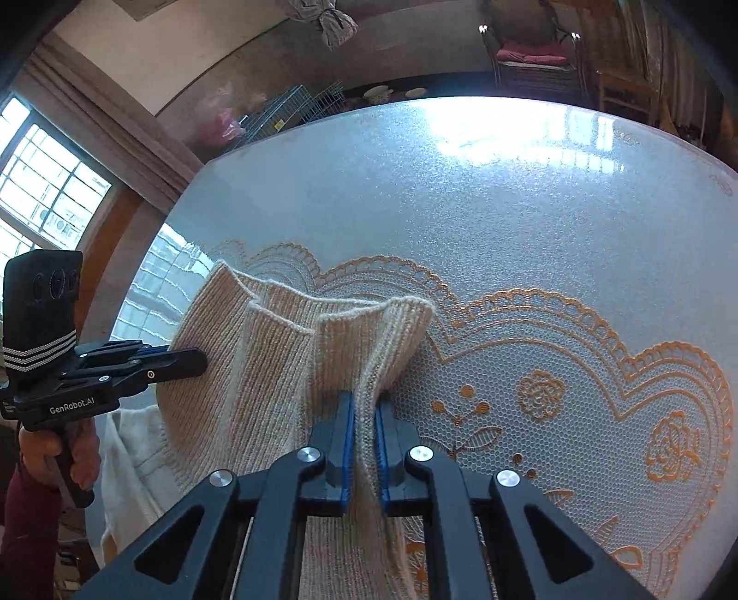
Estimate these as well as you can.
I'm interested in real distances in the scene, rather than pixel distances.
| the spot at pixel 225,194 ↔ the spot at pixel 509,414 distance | 416 mm. |
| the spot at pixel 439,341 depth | 139 mm. |
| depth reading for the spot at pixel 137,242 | 1136 mm. |
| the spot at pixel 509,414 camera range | 113 mm. |
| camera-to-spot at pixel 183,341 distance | 179 mm. |
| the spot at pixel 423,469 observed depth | 76 mm. |
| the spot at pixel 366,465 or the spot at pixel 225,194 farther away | The spot at pixel 225,194. |
